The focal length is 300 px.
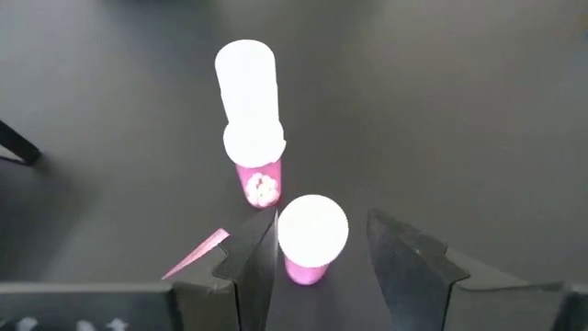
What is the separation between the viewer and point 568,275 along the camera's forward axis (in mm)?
163

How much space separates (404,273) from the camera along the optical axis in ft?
0.250

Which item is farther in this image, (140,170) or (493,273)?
(140,170)

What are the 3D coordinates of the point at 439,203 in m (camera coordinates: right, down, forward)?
(0.088, 0.022, 0.183)

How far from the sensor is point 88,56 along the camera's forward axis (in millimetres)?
241

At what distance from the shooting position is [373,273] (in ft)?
0.528

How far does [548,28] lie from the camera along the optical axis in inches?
10.77

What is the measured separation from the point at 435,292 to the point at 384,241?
0.026m

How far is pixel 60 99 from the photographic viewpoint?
21.8cm

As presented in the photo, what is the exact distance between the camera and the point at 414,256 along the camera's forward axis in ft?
0.231

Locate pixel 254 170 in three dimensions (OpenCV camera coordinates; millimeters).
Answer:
(-20, 1, 137)

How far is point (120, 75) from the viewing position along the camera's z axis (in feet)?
0.757

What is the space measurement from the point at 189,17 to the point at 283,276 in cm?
24.3

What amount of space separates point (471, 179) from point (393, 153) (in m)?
0.052

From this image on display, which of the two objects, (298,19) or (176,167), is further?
(298,19)

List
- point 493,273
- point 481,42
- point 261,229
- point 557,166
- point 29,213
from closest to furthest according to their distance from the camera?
point 493,273, point 261,229, point 29,213, point 557,166, point 481,42
